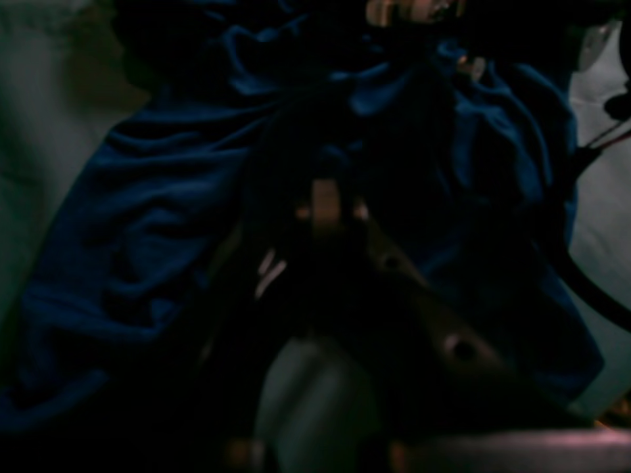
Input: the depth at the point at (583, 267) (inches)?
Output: around 8.8 inches
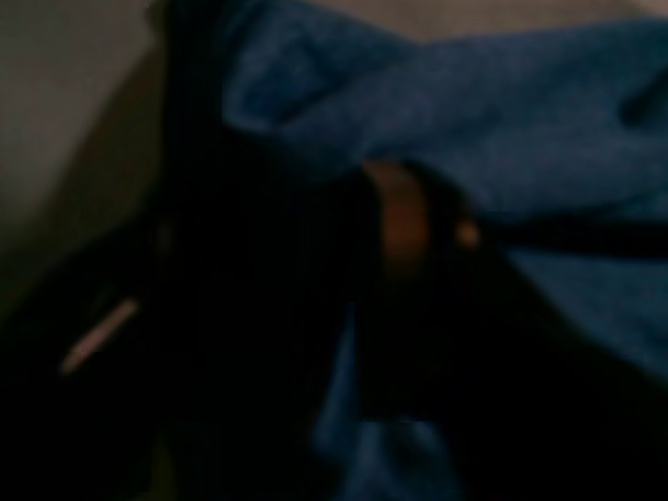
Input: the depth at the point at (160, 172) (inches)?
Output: around 4.8 inches
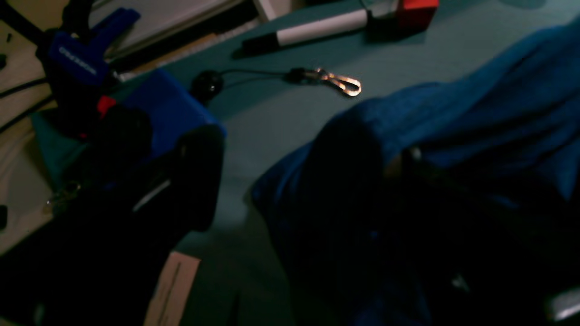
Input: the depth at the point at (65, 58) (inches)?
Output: around 9.4 inches
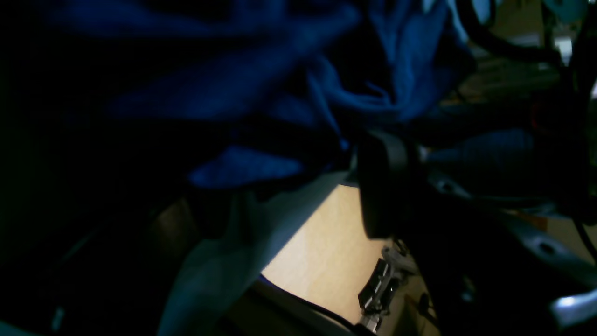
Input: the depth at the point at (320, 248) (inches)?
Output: around 46.7 inches
